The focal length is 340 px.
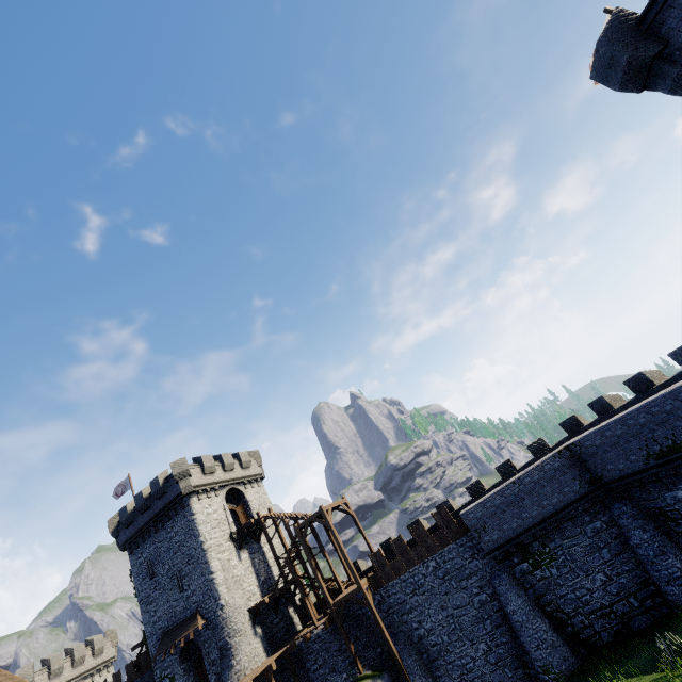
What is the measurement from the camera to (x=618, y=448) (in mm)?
18406

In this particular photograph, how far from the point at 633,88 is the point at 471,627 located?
28.7 meters

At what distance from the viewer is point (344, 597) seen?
81.2 feet

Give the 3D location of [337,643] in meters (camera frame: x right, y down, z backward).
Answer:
(-0.27, 21.76, -24.56)

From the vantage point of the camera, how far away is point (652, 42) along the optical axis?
10.3m

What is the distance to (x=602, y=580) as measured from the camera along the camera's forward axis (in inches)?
763

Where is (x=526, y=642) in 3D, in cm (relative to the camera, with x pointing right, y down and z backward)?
(1058, 1713, -1941)

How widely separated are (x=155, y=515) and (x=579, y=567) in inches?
1310

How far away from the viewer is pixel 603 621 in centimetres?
1902

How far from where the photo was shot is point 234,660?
81.6 ft

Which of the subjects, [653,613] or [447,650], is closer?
[653,613]

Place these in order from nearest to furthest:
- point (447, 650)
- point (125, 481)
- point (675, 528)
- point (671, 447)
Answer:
point (671, 447) → point (675, 528) → point (447, 650) → point (125, 481)

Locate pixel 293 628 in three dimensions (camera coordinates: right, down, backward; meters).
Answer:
(-4.08, 24.73, -29.36)

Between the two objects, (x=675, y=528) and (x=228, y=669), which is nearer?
(x=675, y=528)

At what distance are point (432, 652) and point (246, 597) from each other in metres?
14.9

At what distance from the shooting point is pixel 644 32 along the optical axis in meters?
10.4

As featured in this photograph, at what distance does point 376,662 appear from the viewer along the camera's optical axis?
23469 millimetres

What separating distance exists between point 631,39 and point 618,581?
991 inches

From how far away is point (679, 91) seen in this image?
413 inches

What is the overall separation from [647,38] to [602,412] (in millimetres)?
20372

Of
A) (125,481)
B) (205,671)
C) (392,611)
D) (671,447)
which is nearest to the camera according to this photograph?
(671,447)

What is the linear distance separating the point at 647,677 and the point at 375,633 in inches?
660

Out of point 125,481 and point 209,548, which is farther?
point 125,481
